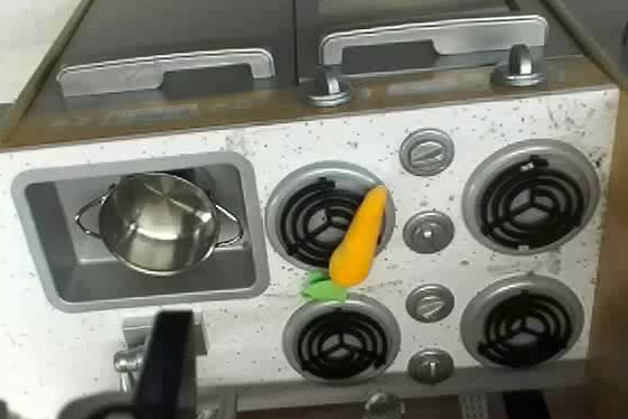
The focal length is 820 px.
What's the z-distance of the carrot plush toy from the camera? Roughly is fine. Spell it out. eighty-five centimetres
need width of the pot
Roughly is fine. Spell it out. thirteen centimetres
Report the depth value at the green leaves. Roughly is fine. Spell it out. ninety centimetres
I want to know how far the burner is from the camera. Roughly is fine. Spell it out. eighty-six centimetres
